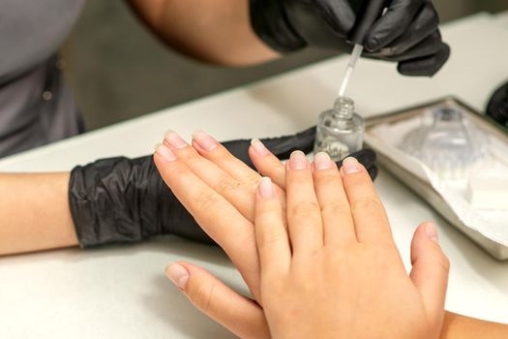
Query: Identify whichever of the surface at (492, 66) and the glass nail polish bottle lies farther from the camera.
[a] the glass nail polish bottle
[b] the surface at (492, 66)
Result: [b] the surface at (492, 66)
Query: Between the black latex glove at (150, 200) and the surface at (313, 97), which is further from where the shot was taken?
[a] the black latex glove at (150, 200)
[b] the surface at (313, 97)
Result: [b] the surface at (313, 97)
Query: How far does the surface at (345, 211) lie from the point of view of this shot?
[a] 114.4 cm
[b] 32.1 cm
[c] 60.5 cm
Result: [c] 60.5 cm
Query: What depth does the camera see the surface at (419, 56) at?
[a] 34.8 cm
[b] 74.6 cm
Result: [b] 74.6 cm
